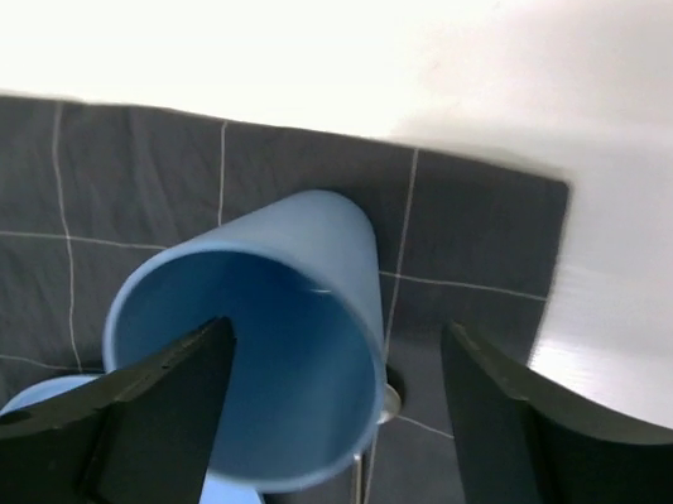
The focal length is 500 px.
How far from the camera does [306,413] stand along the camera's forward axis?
0.600 ft

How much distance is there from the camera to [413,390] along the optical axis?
0.907ft

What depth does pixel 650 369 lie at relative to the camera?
0.824 feet

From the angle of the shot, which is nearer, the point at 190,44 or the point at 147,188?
the point at 190,44

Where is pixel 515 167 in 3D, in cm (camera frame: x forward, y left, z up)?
(23.5, -8.6, 4.1)

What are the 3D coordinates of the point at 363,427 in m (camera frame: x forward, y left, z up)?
(0.151, -0.008, -0.054)

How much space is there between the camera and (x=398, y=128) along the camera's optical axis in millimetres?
241

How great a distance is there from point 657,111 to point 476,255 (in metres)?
0.10

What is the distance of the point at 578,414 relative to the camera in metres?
0.08

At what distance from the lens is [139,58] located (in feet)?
0.83

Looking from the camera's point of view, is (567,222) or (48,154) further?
(48,154)

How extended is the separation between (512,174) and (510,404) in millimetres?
174

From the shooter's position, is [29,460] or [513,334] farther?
[513,334]

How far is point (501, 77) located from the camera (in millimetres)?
226

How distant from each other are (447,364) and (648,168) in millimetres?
159

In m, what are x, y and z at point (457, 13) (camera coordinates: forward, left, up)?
(0.221, -0.054, 0.107)

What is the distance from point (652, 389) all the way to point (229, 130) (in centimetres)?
26.0

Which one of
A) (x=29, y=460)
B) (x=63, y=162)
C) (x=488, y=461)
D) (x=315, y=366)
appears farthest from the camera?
(x=63, y=162)

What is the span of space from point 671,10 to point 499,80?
0.242 feet

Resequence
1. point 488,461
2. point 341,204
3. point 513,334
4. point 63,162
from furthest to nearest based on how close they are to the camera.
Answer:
point 63,162
point 513,334
point 341,204
point 488,461

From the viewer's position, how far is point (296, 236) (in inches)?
6.05

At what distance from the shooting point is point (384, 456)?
29.4 centimetres

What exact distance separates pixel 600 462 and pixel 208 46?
24.7cm
